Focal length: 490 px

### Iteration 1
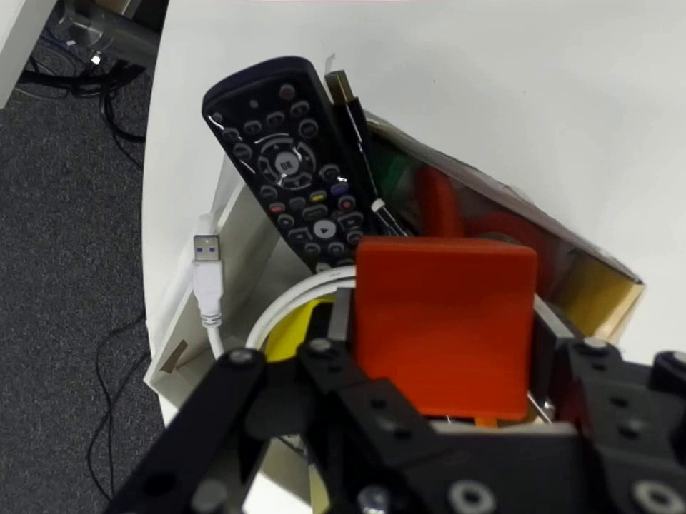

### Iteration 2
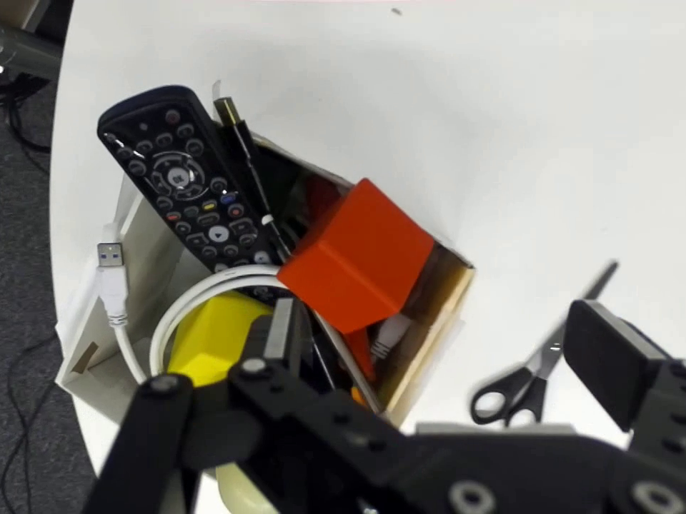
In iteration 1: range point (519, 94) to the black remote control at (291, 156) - 6.4 inches.
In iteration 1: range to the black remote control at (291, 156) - 8.1 inches.
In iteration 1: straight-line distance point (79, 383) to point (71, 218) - 18.2 inches.
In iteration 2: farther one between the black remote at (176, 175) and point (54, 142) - Point (54, 142).
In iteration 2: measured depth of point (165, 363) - 12.0 inches.
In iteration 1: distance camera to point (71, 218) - 50.1 inches.
